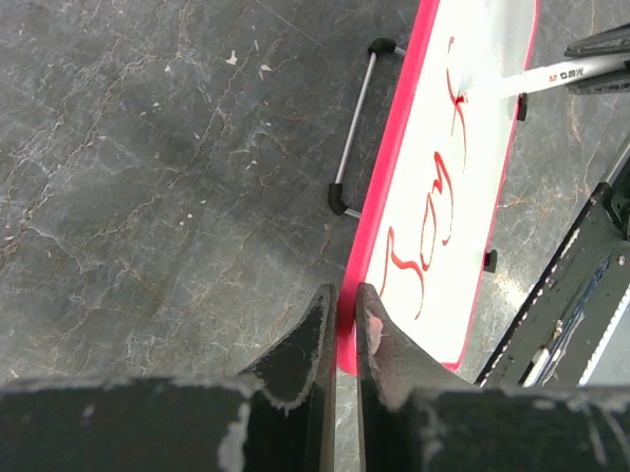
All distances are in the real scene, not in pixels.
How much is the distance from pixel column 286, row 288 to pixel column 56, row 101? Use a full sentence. As the crow flies, pixel column 286, row 288 to pixel column 56, row 101 is 7.5 inches.
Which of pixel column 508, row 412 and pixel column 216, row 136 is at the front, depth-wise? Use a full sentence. Of the two, pixel column 508, row 412 and pixel column 216, row 136, the one nearest the camera is pixel column 508, row 412.
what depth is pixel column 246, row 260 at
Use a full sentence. The distance between the camera and pixel column 246, row 260 comes out to 13.2 inches.
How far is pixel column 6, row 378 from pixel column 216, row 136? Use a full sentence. The straight-line distance between pixel column 6, row 378 and pixel column 216, row 136 is 7.6 inches.
